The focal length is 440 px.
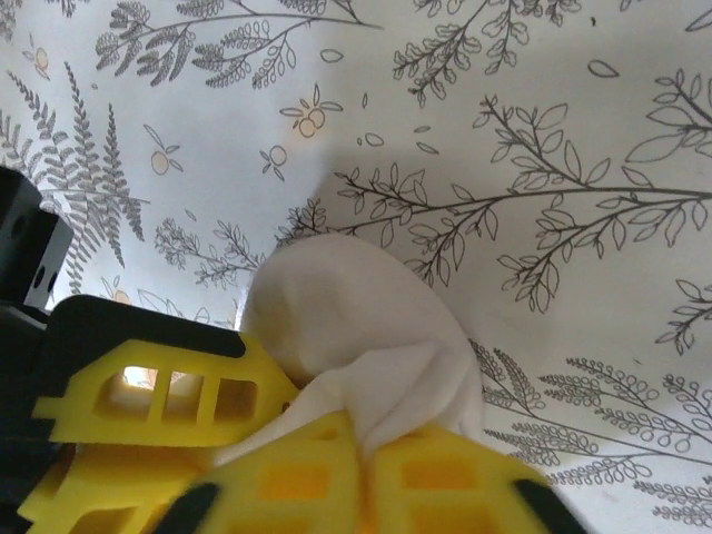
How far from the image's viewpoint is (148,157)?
0.151 m

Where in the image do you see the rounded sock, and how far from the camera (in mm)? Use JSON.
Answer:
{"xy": [345, 300], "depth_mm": 106}

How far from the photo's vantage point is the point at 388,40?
10.0 cm

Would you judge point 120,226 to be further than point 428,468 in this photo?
Yes

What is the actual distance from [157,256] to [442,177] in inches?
4.47

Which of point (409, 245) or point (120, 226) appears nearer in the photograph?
point (409, 245)

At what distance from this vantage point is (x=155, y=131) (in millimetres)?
146

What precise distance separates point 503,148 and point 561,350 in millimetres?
47

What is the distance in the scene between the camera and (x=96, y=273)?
18.6cm

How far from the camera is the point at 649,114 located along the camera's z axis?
0.261ft

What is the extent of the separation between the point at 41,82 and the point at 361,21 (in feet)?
0.478

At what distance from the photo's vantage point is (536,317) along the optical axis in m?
0.099

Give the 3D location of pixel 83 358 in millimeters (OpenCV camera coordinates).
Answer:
(-51, 17, 80)

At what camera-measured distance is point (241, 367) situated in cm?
10.1

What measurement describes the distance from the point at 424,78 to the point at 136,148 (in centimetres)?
10.9

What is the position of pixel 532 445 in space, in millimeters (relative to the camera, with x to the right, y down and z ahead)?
(43, 44, 107)

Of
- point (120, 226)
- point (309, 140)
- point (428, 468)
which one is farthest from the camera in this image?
point (120, 226)

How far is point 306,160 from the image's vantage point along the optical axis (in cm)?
11.9
